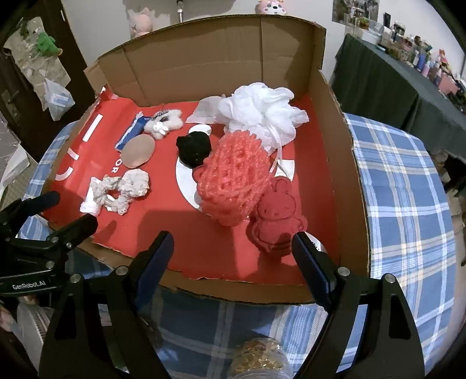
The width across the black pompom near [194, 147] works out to 0.04 m.
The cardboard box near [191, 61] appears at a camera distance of 0.21 m.
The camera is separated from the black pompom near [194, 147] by 0.18 m.
